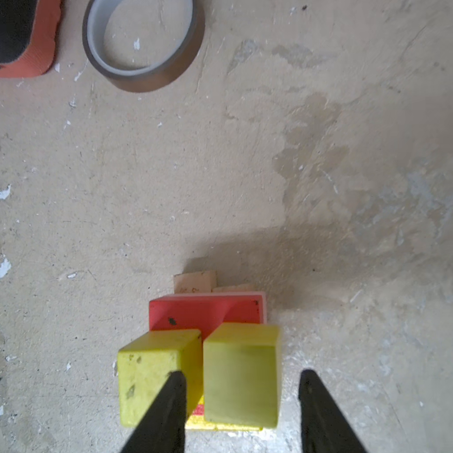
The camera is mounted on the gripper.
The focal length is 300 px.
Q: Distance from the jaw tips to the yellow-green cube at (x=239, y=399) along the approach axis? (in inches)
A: Estimated 0.6 in.
